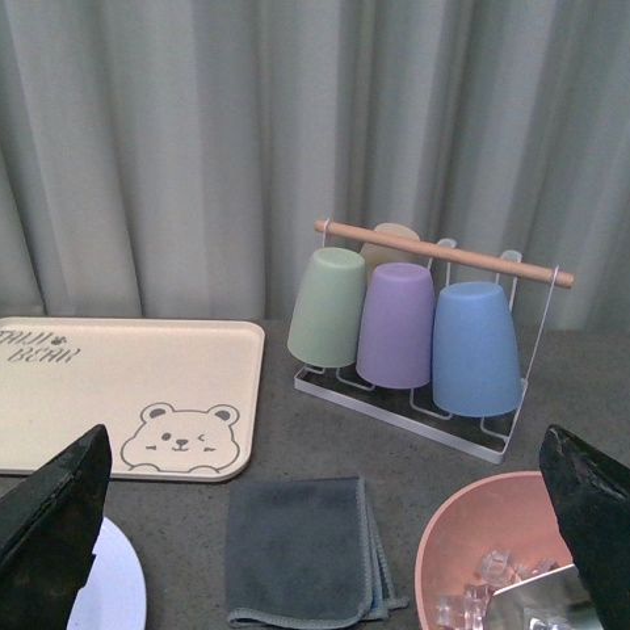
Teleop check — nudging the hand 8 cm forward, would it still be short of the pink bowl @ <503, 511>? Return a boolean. true
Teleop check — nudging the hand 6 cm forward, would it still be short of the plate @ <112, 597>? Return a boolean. true
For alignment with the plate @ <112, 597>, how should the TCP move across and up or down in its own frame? It's 120 mm to the left and 278 mm down.
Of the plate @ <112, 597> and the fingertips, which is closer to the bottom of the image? The plate @ <112, 597> is closer to the bottom edge than the fingertips.
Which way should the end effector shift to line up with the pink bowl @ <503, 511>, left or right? Right, that's it.
